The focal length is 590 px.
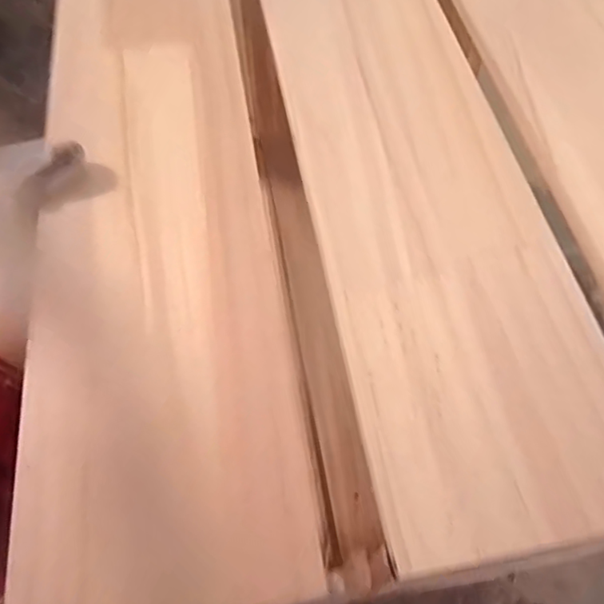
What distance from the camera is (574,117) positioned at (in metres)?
0.370

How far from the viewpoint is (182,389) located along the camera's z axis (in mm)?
297

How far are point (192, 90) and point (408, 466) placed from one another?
27.0 centimetres

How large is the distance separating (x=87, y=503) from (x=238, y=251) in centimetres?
14.5

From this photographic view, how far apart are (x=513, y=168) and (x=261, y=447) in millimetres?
223

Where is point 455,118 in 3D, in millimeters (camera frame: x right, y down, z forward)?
(102, -122, 378)

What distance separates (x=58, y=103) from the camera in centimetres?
38.2

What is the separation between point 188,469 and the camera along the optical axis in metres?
0.280

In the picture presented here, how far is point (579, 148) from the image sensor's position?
357 mm

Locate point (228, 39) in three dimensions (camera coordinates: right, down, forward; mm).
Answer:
(-53, -189, 406)

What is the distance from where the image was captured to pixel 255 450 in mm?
281

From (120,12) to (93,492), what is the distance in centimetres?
33.6

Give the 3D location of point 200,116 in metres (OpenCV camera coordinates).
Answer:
(-0.066, -0.121, 0.373)

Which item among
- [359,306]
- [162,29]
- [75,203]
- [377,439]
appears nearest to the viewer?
[377,439]

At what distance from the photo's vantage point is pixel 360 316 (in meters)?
0.308

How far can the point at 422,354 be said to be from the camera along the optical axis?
0.987 feet

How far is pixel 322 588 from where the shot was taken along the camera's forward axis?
252 millimetres

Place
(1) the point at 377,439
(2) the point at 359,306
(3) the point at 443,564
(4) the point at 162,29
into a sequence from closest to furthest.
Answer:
1. (3) the point at 443,564
2. (1) the point at 377,439
3. (2) the point at 359,306
4. (4) the point at 162,29

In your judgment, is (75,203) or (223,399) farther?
(75,203)

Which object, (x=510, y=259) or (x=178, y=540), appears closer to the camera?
(x=178, y=540)

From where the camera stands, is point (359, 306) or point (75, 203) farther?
point (75, 203)

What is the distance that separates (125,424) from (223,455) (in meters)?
0.050

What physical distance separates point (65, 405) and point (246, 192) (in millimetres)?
152
